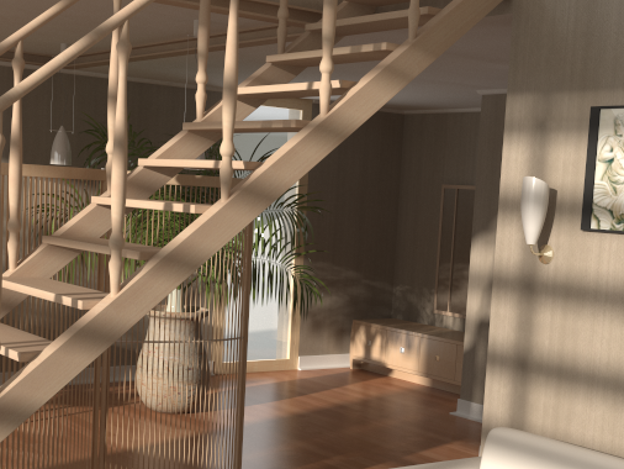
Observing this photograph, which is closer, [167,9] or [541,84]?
[541,84]

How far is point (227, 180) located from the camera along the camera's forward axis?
3.95 meters

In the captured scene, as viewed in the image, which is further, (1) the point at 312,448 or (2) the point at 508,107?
(1) the point at 312,448

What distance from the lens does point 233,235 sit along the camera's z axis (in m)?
3.97

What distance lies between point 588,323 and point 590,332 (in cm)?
4

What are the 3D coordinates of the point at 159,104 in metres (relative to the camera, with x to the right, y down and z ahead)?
(-1.21, -1.03, 8.84)

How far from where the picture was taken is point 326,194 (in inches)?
389

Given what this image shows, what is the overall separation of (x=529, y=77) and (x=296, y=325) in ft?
17.9

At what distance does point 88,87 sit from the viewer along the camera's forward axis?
27.8 ft

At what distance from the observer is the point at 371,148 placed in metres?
10.1

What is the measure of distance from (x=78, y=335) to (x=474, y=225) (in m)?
4.86

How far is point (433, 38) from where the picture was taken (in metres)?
4.47

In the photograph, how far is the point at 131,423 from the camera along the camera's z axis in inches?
284

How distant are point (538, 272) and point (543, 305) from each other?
0.47ft

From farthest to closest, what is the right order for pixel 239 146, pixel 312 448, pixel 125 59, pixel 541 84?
pixel 239 146 → pixel 312 448 → pixel 541 84 → pixel 125 59

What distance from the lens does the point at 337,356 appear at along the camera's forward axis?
10.1 m

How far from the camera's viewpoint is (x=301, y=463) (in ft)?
21.0

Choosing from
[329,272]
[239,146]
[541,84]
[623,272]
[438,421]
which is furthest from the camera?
[329,272]

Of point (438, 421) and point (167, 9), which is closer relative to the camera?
point (167, 9)

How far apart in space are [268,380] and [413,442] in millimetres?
2289

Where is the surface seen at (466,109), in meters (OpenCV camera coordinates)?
(1.36, -1.09, 9.64)

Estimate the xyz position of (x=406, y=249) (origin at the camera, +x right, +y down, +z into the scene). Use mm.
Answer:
(888, 147, 10281)

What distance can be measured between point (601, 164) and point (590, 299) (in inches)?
20.9
